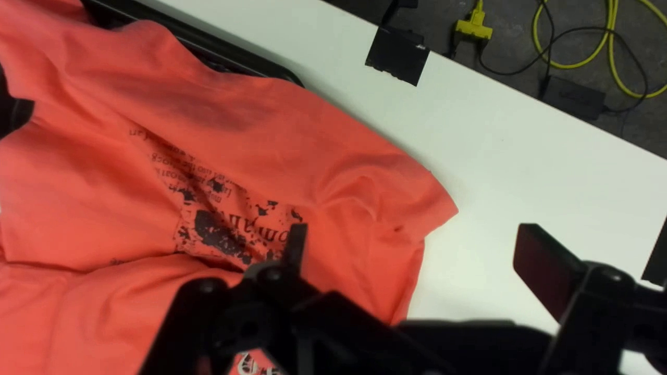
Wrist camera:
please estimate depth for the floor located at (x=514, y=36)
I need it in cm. About 106.1 centimeters.
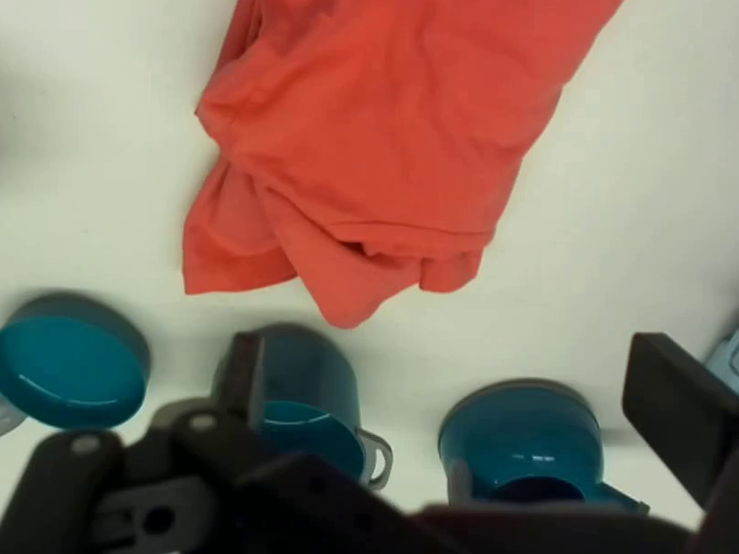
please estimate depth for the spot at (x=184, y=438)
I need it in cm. About 10.9 centimeters.
